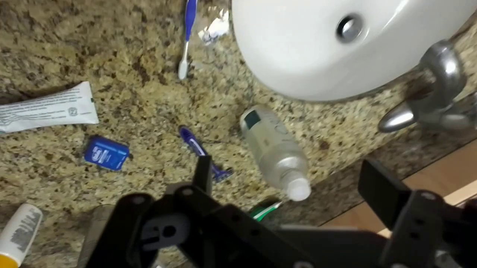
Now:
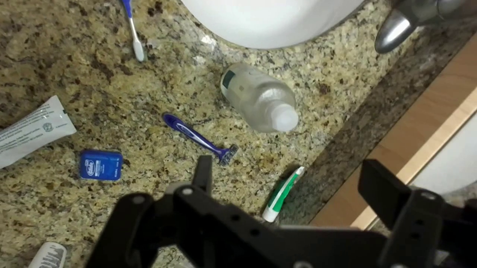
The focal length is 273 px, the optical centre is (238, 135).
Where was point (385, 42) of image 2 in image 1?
[387, 124]
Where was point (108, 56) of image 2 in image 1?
[151, 63]
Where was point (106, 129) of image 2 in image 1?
[123, 124]
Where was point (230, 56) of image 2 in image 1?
[259, 96]
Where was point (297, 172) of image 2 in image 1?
[276, 206]
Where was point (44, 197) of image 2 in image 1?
[40, 165]
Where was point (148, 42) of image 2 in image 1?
[192, 63]
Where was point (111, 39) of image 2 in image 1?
[160, 50]
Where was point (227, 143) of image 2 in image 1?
[226, 165]
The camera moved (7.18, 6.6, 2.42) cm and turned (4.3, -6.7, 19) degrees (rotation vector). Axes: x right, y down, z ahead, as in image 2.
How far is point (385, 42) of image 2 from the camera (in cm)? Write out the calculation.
In image 1: (387, 124)
Lens distortion: small
With the camera's turn undone = (387, 124) rotated by (-4.3, 6.7, -19) degrees = (420, 88)
Disparity in y = 88 - 42 = 46 px
Pixels from centre = 88 - 135 = -47 px
Depth = (focal length × move down - pixels from centre × move ahead) / disparity = (273 × 6.6 - (-47) × 2.42) / 46 = (1801.8 - (-113.74)) / 46 = 1915.54 / 46 = 41.6 cm
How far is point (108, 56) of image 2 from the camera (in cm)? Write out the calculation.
In image 1: (151, 63)
Lens distortion: small
With the camera's turn undone = (151, 63) rotated by (-4.3, 6.7, -19) degrees = (171, 112)
Disparity in x = 171 - 108 = 63 px
Pixels from centre = 171 - 238 = -67 px
Depth = (focal length × move right - pixels from centre × move ahead) / disparity = (273 × 7.18 - (-67) × 2.42) / 63 = (1960.14 - (-162.14)) / 63 = 2122.28 / 63 = 33.7 cm
